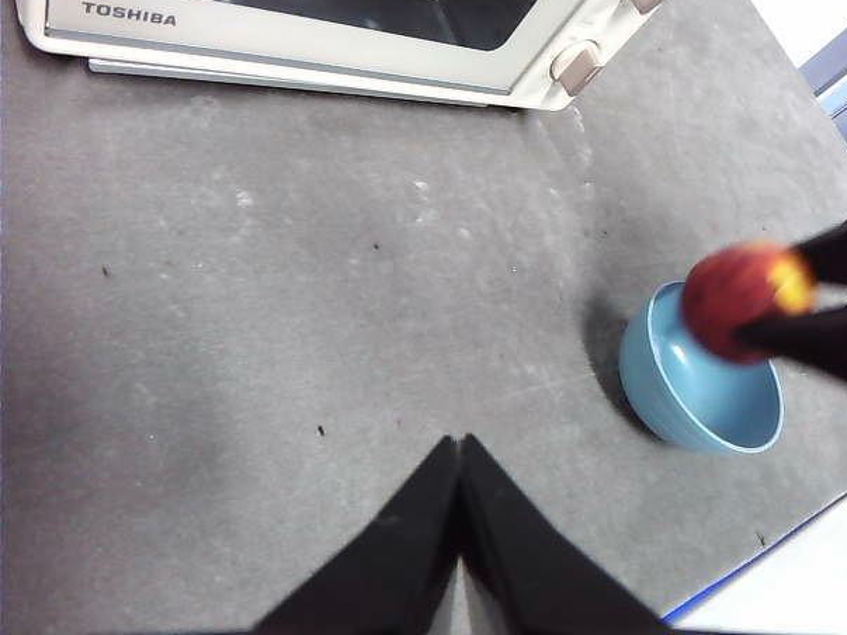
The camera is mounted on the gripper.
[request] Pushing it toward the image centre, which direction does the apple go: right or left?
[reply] left
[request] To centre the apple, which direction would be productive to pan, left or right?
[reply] right
